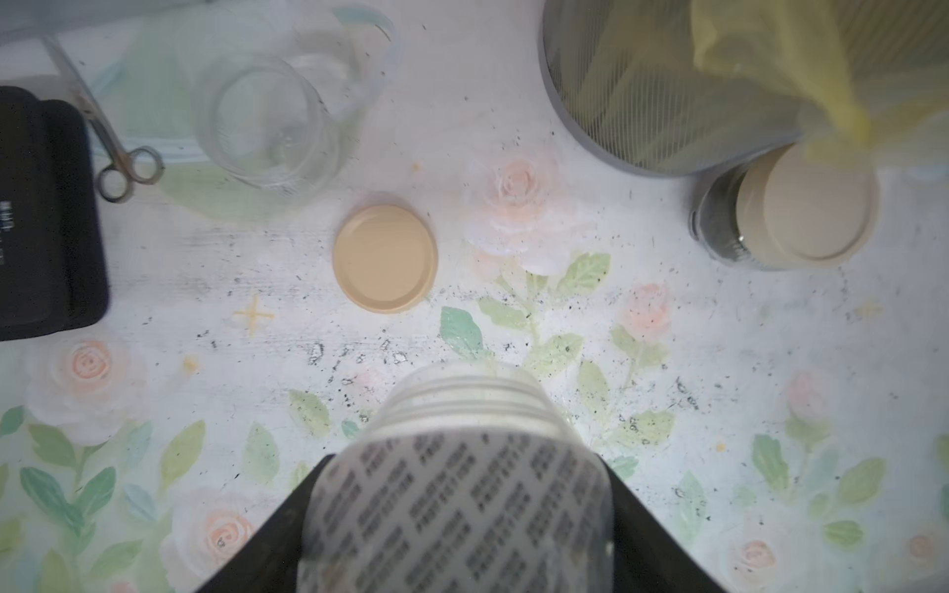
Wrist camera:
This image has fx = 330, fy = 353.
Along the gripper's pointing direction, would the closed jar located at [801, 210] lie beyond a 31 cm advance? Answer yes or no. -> no
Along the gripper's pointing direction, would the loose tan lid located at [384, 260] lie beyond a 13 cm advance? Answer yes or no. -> yes
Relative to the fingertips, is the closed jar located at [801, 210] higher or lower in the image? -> higher
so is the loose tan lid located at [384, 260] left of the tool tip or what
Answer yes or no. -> yes
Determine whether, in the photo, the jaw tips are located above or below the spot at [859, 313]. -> below
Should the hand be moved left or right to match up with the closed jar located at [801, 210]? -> right
